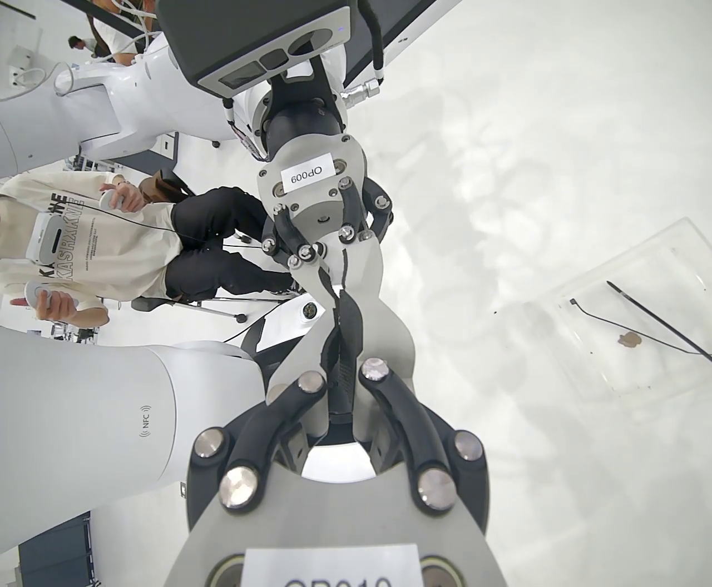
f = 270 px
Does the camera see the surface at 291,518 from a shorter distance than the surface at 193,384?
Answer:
yes
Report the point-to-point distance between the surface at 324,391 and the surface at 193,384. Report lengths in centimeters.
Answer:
about 39.4 cm
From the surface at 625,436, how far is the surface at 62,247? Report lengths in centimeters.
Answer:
about 128.1 cm
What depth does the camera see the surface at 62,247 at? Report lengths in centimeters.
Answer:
about 77.4 cm
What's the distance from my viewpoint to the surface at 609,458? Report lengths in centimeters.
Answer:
about 18.7 cm
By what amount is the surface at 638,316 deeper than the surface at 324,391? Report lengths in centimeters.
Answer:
about 10.2 cm
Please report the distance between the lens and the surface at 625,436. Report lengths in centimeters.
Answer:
about 18.2 cm
